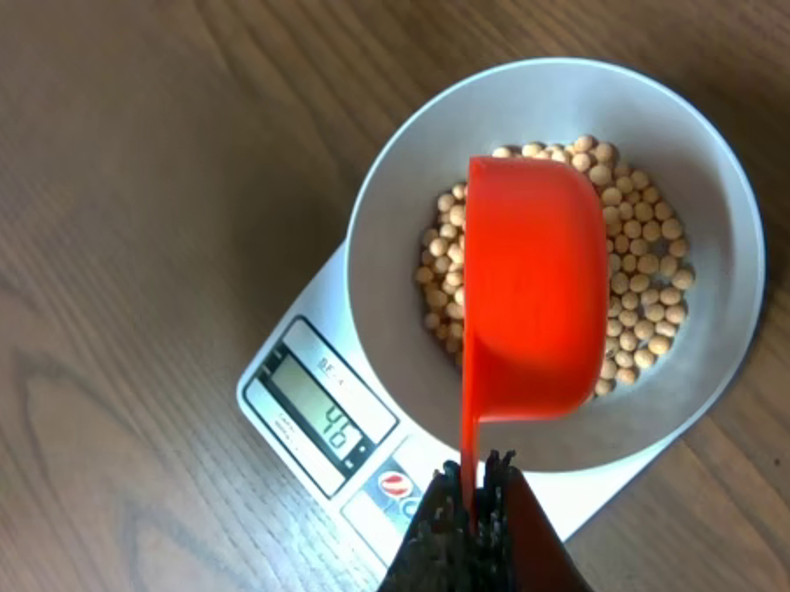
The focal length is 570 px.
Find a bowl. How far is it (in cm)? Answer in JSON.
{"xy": [542, 98], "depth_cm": 17.4}
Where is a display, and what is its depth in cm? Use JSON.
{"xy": [293, 379], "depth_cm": 26.0}
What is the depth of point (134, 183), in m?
0.312
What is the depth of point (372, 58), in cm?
27.0
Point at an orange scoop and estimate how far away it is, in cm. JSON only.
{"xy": [549, 342], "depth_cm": 9.8}
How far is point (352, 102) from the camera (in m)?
0.273
